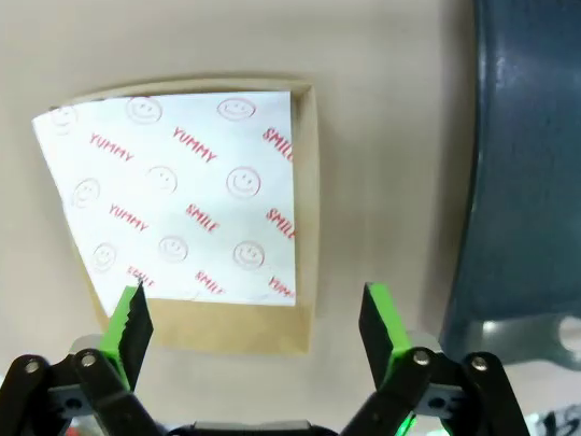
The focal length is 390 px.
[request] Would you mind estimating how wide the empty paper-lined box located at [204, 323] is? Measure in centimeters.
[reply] 14 cm
